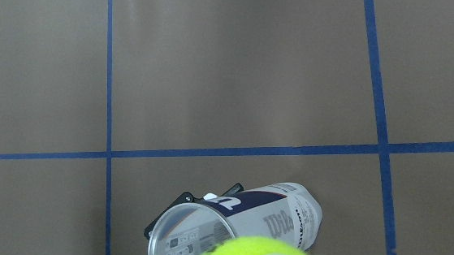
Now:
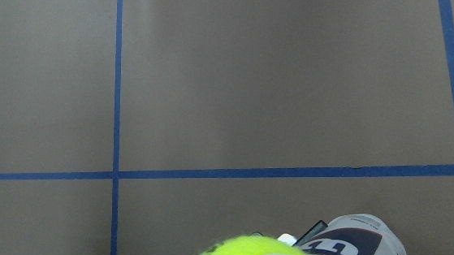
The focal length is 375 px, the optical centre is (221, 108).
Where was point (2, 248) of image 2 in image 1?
[20, 216]
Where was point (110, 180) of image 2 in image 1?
[105, 159]
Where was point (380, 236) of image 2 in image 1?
[285, 197]
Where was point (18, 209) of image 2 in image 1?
[32, 184]
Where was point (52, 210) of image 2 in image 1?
[59, 184]
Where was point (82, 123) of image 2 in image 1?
[81, 110]
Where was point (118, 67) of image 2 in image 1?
[110, 62]
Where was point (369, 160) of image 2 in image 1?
[305, 141]
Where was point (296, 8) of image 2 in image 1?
[251, 10]
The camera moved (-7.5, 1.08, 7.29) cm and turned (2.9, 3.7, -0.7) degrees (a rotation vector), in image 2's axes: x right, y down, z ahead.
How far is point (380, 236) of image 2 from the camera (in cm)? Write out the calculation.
Same point in image 1: (285, 197)
Lens distortion: small
With the camera's turn undone = (285, 197) rotated by (-2.9, -3.7, 0.7) degrees = (260, 217)
Disparity in x = 260 − 380 = -120 px
Pixels from centre = 260 − 221 = 39 px
Depth = (focal length × move right − pixels from centre × move ahead) ÷ disparity = (375 × (-7.5) − 39 × 7.29) ÷ (-120) = (-2812.5 − 284.31) ÷ (-120) = -3096.81 ÷ (-120) = 25.8 cm
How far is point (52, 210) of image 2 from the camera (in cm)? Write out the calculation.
Same point in image 1: (59, 184)
Lens distortion: small
With the camera's turn undone = (59, 184) rotated by (-2.9, -3.7, 0.7) degrees = (26, 204)
Disparity in x = 26 − 52 = -26 px
Pixels from centre = 26 − 221 = -195 px
Depth = (focal length × move right − pixels from centre × move ahead) ÷ disparity = (375 × (-7.5) − (-195) × 7.29) ÷ (-26) = (-2812.5 − (-1421.55)) ÷ (-26) = -1390.95 ÷ (-26) = 53.5 cm
